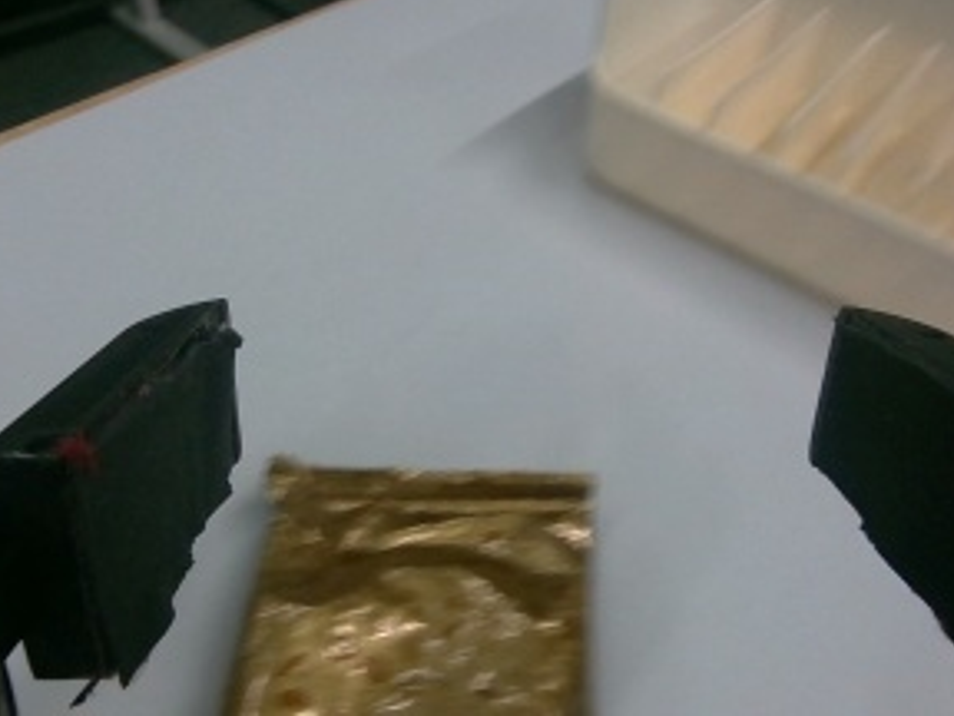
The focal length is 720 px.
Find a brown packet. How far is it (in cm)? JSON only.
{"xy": [419, 608], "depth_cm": 17.4}
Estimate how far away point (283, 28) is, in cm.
42.0
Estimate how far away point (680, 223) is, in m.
0.32
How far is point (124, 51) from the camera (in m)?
1.60
